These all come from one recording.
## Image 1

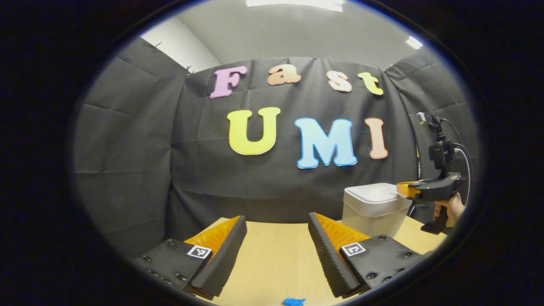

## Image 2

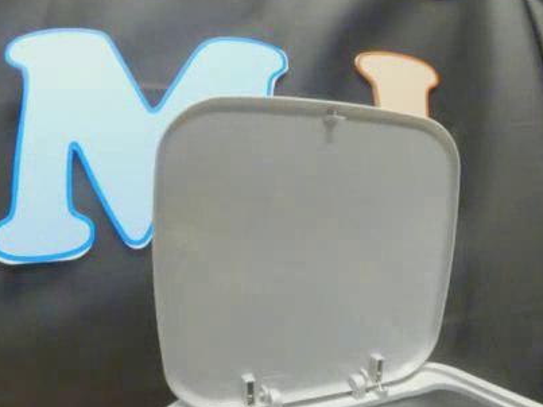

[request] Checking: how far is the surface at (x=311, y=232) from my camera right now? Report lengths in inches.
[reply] ~9.9 in
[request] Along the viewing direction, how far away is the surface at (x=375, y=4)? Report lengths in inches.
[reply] ~27.7 in
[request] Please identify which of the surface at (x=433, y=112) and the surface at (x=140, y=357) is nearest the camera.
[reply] the surface at (x=140, y=357)
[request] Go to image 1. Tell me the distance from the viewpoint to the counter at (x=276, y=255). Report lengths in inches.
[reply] ~16.4 in
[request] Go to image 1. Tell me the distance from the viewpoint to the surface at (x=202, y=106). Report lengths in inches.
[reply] ~34.7 in
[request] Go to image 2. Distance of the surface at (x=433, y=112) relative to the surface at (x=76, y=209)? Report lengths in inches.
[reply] ~24.1 in
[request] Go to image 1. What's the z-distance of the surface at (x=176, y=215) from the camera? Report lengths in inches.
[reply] ~32.1 in
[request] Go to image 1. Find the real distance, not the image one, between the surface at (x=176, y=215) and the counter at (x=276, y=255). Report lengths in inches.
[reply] ~35.5 in
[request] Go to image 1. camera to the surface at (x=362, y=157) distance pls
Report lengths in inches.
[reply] ~30.0 in
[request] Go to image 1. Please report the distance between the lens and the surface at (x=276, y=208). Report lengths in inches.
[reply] ~30.6 in
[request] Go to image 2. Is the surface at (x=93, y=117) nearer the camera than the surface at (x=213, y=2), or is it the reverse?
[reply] the surface at (x=93, y=117)
